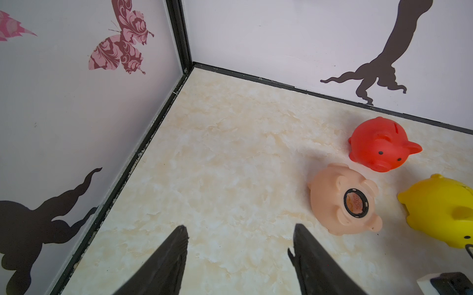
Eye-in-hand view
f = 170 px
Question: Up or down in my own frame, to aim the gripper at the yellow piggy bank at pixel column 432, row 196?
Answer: Down

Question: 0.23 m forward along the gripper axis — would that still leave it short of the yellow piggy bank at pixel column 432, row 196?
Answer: No

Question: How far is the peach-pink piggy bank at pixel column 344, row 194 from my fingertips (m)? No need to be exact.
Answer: 0.26 m

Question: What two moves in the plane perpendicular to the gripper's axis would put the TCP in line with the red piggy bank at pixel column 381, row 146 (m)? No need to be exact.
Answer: Right: 0.30 m and down: 0.08 m

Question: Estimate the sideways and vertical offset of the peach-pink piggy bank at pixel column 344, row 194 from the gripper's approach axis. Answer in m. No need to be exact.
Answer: Right: 0.18 m and down: 0.11 m

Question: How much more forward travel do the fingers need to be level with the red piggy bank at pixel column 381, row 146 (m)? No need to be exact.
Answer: 0.24 m

